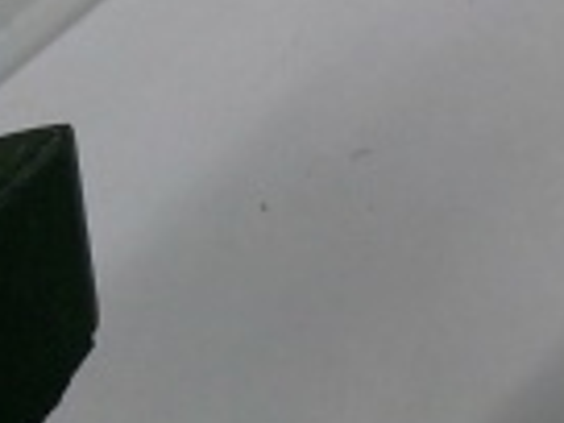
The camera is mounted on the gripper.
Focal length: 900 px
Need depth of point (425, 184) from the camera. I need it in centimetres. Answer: approx. 17.3 cm
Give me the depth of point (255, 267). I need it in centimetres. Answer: approx. 17.7 cm
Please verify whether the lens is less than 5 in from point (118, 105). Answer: no
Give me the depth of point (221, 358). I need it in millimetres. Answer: approx. 172 mm
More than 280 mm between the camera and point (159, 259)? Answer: no
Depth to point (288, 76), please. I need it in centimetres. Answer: approx. 18.9 cm
